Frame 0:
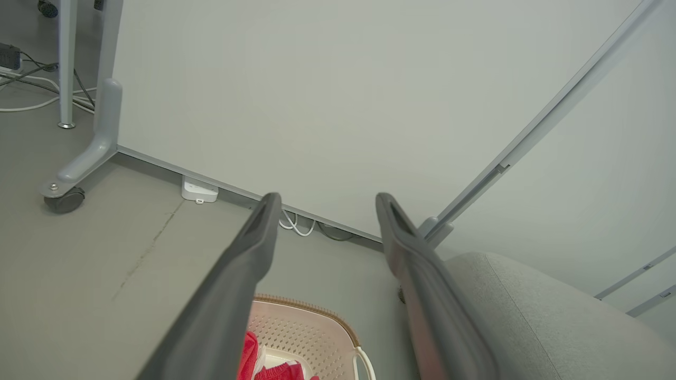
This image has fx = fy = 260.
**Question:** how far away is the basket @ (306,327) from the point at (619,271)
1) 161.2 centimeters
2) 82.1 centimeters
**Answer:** 1

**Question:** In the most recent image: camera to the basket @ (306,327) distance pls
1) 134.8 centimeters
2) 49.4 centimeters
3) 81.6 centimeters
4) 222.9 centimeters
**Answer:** 2

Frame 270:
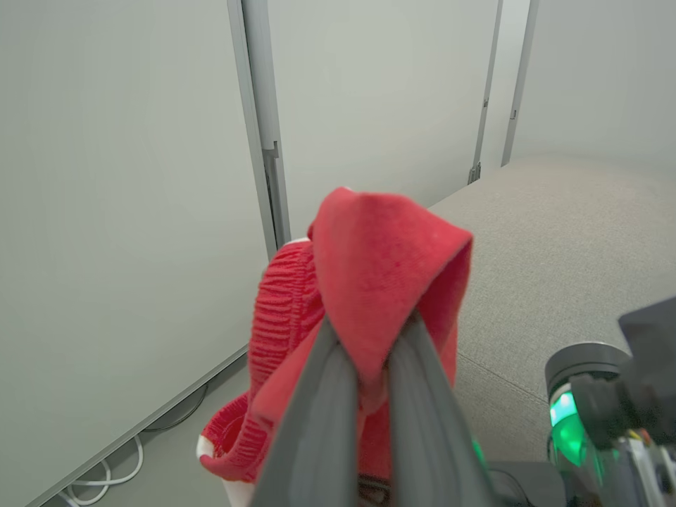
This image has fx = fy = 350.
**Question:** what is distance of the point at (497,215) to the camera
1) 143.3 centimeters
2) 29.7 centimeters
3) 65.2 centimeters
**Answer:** 3

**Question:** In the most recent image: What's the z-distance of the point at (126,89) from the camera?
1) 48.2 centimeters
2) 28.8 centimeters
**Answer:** 1

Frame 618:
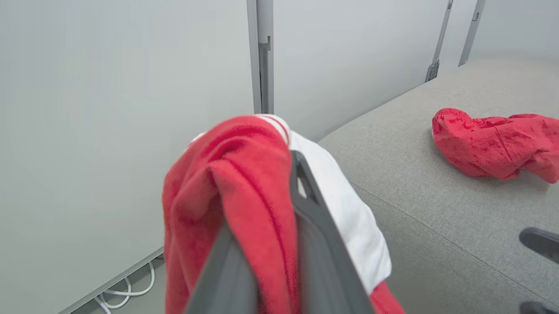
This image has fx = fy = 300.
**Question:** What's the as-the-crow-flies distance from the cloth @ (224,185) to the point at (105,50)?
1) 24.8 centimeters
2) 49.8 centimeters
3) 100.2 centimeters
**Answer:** 2

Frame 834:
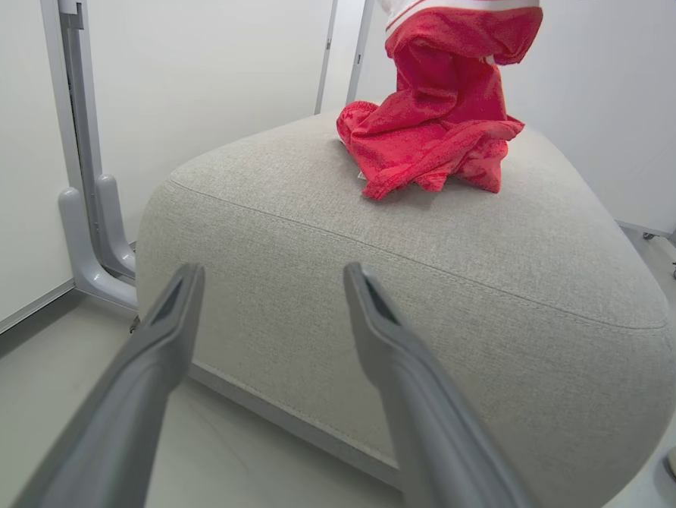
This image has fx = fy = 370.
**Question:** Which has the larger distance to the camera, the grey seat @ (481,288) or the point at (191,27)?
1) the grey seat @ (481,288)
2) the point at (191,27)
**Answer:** 2

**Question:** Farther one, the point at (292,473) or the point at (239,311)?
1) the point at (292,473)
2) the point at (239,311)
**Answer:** 1

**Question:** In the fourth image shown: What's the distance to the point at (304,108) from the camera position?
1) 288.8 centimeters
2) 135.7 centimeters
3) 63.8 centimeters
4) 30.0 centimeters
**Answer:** 2

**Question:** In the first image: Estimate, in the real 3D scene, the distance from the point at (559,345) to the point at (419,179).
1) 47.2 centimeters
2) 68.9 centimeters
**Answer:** 1

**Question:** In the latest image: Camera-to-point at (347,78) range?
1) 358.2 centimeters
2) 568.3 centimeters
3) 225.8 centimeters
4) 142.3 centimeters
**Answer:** 4

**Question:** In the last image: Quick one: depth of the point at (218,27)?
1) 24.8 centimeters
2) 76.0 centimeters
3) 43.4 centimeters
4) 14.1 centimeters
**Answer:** 2

